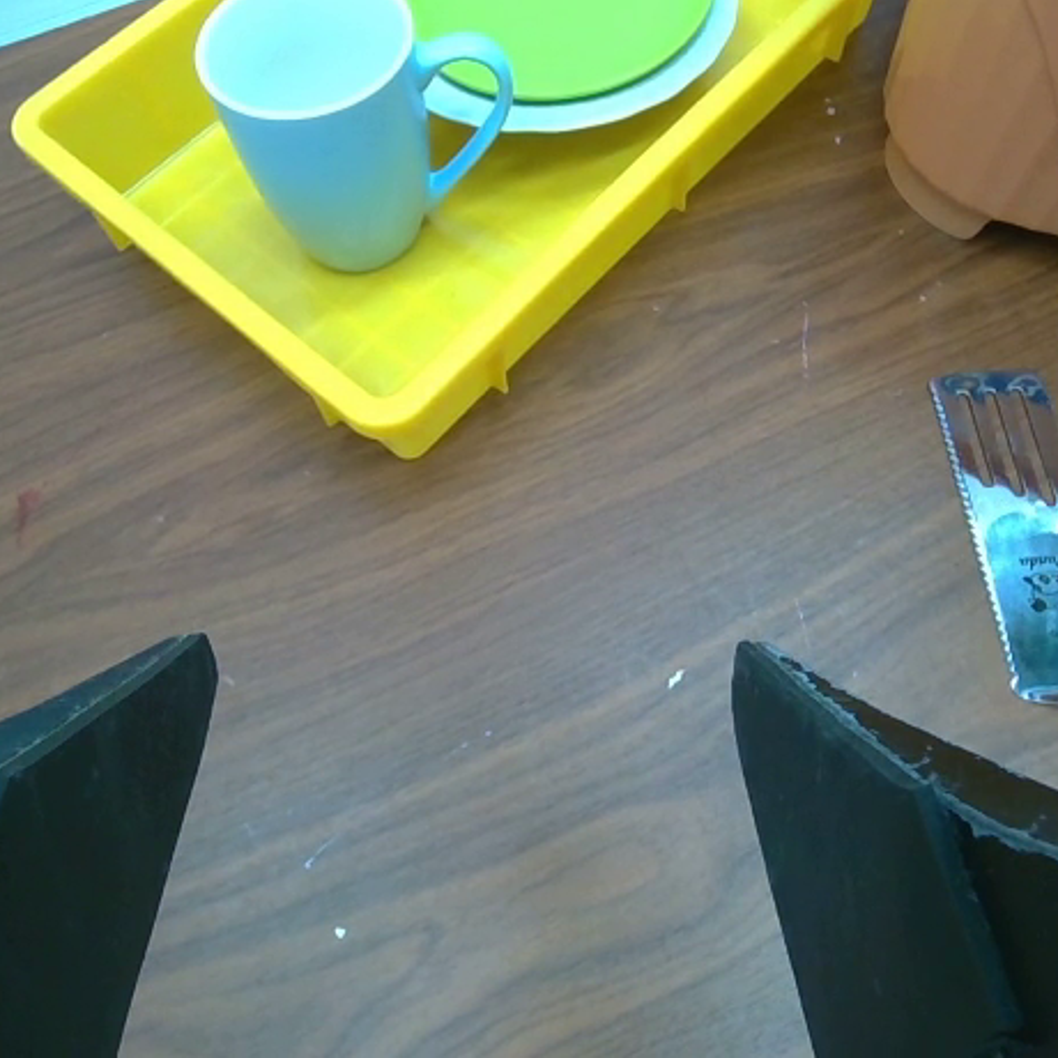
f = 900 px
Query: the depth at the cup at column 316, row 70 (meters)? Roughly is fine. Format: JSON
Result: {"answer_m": 0.36}
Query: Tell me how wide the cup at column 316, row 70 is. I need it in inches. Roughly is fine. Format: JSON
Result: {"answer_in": 4}
